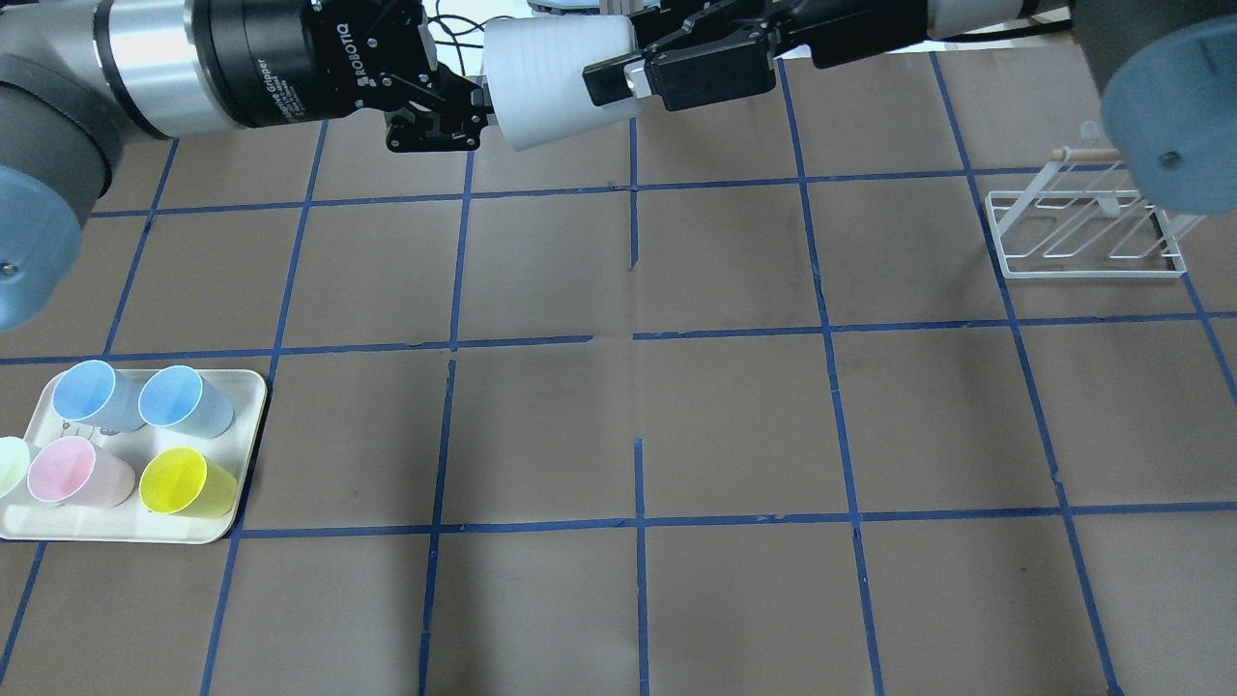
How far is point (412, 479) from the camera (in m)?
0.824
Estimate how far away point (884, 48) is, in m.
0.358
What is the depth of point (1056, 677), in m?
0.699
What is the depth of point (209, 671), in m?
0.745
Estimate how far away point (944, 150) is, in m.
0.982
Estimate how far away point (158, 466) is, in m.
0.776
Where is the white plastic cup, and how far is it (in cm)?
(536, 83), 38.7 cm
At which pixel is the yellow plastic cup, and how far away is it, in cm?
(183, 480), 80.5 cm
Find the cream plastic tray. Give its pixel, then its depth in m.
(32, 516), 0.827 m
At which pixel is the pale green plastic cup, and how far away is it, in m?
(15, 456), 0.793 m
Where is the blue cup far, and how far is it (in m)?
(90, 391), 0.842 m
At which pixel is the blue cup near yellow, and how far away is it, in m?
(179, 397), 0.842 m
